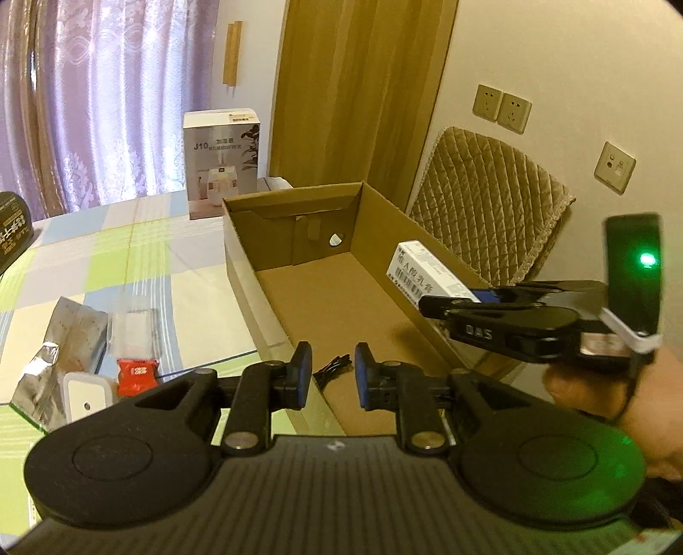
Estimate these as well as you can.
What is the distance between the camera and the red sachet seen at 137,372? 27.6cm
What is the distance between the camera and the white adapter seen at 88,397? 22.2cm
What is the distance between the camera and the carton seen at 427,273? 26.1cm
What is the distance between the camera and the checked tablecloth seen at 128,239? 47.5cm
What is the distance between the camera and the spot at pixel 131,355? 31.4cm
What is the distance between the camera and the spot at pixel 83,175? 106.8cm
